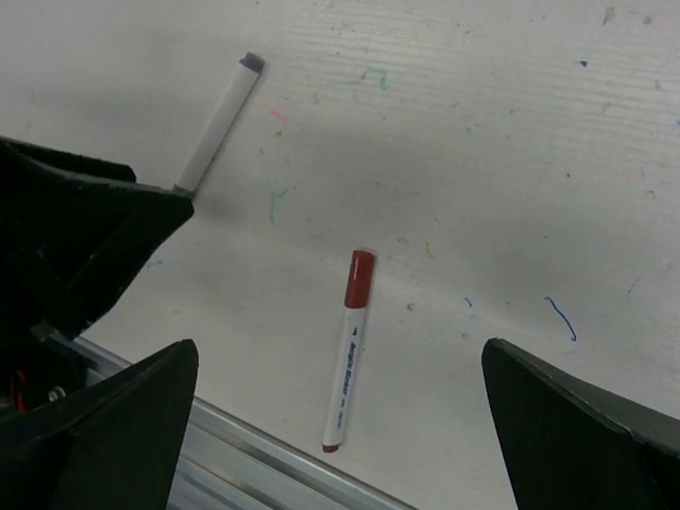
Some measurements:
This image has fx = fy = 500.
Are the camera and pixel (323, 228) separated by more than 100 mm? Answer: Yes.
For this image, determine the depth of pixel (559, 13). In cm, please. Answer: About 21.7 cm from the camera.
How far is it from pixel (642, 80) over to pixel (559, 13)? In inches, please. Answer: Best guess: 1.8 in.
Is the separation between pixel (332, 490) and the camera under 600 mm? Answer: Yes.
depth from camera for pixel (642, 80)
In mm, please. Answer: The depth is 207 mm.
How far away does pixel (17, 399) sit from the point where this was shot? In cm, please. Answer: Depth: 41.6 cm.
